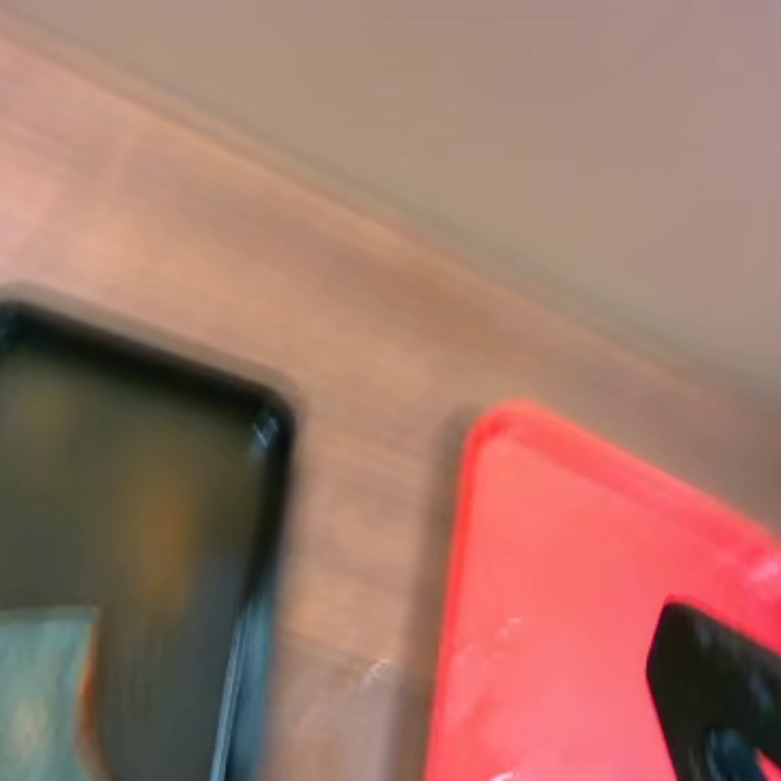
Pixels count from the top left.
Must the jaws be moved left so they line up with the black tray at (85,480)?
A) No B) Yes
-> B
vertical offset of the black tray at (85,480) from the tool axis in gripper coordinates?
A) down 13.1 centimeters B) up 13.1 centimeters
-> A
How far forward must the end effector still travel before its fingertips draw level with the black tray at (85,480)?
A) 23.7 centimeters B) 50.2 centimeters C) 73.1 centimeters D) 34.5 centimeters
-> A
